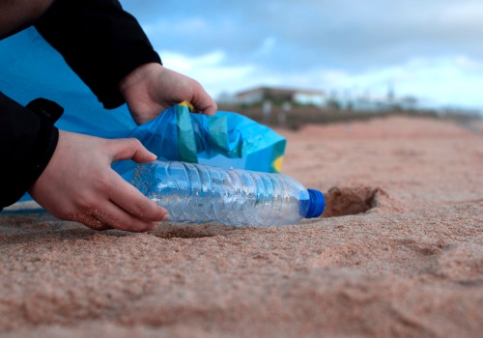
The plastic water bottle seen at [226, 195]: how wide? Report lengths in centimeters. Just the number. 5.7
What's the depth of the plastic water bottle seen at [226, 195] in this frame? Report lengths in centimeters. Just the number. 81.0
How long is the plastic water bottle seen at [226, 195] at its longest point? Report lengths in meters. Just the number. 0.210
